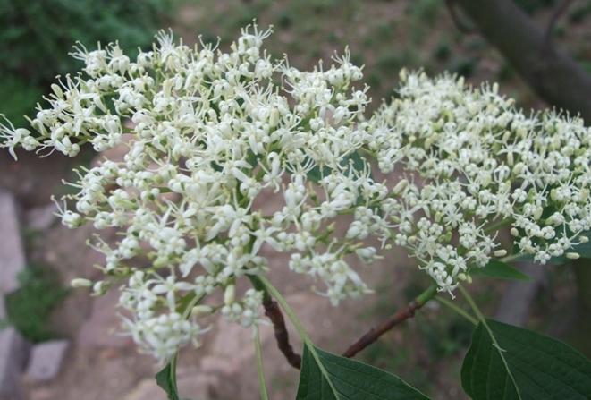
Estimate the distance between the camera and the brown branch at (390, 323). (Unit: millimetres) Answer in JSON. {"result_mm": 323}
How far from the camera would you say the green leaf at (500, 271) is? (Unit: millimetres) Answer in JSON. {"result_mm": 305}
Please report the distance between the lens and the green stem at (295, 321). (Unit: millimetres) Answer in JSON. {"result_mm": 291}
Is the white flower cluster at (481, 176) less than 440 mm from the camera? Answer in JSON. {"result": true}
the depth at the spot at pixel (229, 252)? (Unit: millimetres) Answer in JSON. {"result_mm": 261}
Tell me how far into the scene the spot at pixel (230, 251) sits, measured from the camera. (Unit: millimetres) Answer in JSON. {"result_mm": 261}
